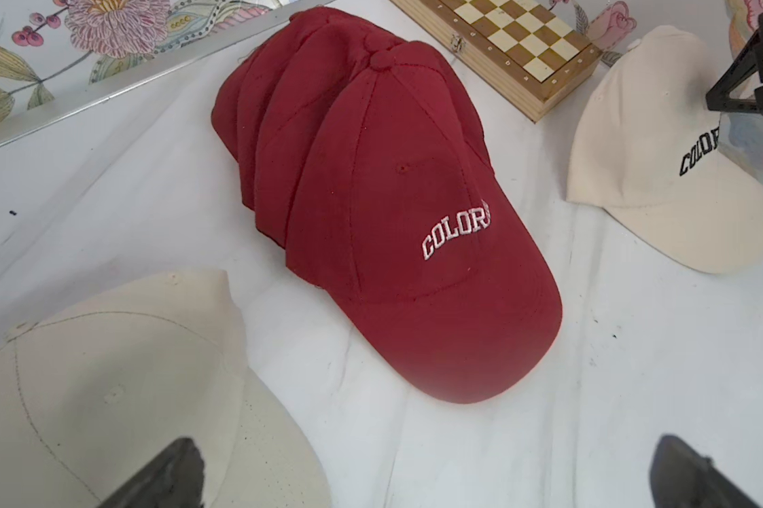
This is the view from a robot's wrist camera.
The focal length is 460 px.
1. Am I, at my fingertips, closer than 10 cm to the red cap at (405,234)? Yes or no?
no
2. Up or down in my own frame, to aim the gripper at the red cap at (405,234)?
down
